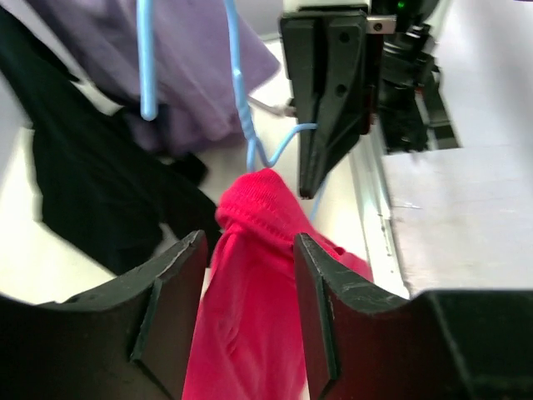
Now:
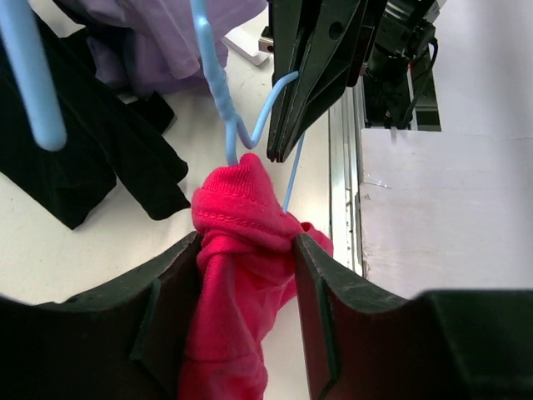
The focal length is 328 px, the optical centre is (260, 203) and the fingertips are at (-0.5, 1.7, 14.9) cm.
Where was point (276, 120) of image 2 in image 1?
[303, 165]
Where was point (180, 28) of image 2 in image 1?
[211, 100]
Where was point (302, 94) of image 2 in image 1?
[322, 141]
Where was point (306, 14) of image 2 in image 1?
[317, 83]
